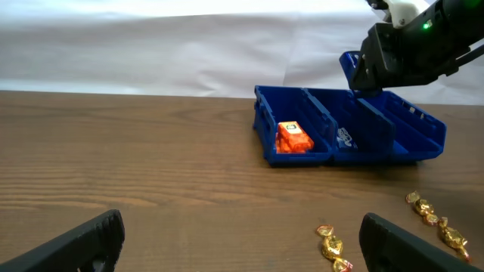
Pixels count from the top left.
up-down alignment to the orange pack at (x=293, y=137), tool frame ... down by 10.5 cm
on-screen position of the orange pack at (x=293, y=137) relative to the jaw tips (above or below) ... above
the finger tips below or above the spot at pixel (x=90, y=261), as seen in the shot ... above
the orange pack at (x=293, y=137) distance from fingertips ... 31.7 cm
